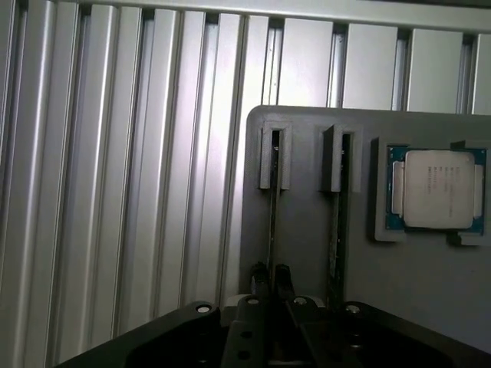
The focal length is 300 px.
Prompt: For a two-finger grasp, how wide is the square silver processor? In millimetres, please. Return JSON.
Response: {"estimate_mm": 38}

